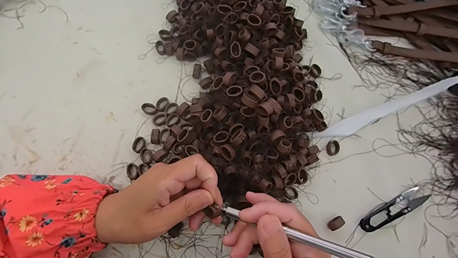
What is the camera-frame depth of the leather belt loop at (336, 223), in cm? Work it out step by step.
Edge pixels: (328, 228), (343, 218)
Physical size parallel to the image plane ≈ 2.3 cm
Size in pixels = √((343 - 328)² + (228 - 218)²) = 18 px
Focal length ≈ 250 px
Depth = focal length × physical size / size in pixels = 250 × 2.3 / 18 = 31.9 cm
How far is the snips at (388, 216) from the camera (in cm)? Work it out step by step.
Edge pixels: (365, 232), (430, 194)
Physical size parallel to the image plane ≈ 9.7 cm
Size in pixels = √((430 - 365)² + (232 - 194)²) = 75 px
Depth = focal length × physical size / size in pixels = 250 × 9.7 / 75 = 32.3 cm
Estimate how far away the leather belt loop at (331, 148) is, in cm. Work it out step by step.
Edge pixels: (333, 140), (333, 155)
Physical size parallel to the image plane ≈ 2.2 cm
Size in pixels = 155 - 140 = 15 px
Depth = focal length × physical size / size in pixels = 250 × 2.2 / 15 = 36.7 cm
